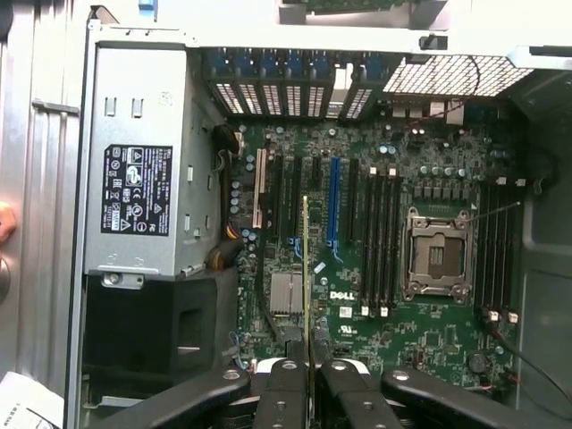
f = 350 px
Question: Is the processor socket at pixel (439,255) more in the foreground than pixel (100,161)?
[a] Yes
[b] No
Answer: [b]

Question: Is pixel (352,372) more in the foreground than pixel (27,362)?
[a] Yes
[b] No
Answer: [a]

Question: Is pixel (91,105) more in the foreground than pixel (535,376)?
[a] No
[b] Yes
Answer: [b]

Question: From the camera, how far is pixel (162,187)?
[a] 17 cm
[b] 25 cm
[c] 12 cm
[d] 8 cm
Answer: [b]

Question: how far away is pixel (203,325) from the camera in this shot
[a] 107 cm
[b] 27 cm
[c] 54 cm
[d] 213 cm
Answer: [b]

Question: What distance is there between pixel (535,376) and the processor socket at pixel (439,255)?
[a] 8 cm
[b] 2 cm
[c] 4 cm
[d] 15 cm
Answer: [d]

